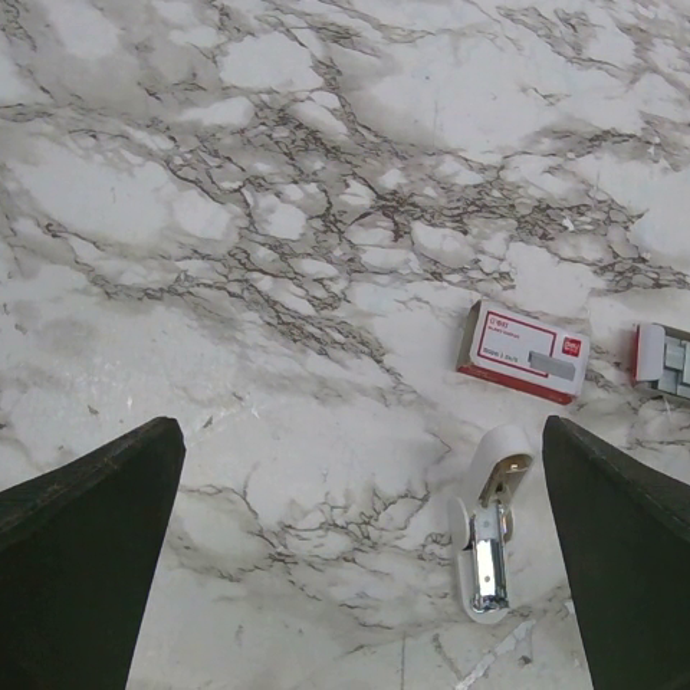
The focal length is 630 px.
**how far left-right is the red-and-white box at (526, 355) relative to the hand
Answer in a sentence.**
The lateral offset of the red-and-white box from the gripper fingertips is 0.083 metres to the right.

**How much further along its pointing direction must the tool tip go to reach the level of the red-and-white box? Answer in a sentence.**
Only counting the approach direction, the red-and-white box is forward of the fingertip plane by 0.136 metres.

